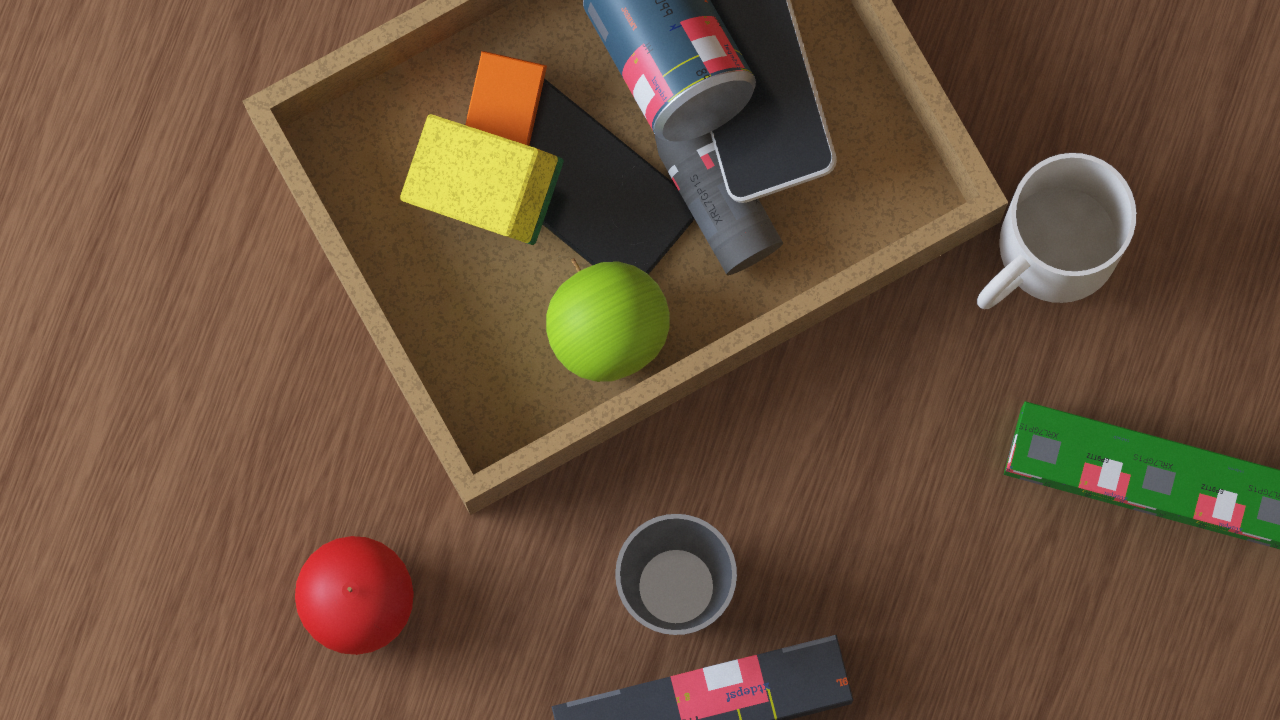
camera-to-block at pixel <506, 96> distance - 3.04 m
camera depth of the cup at pixel <676, 574> - 3.03 m
the box at pixel <731, 689> camera range - 2.99 m
camera depth of the mug at pixel <1063, 230> - 3.06 m
pixel <876, 449> depth value - 3.05 m
camera depth of pixel <1174, 494> - 3.01 m
pixel <258, 87> distance from lens - 3.09 m
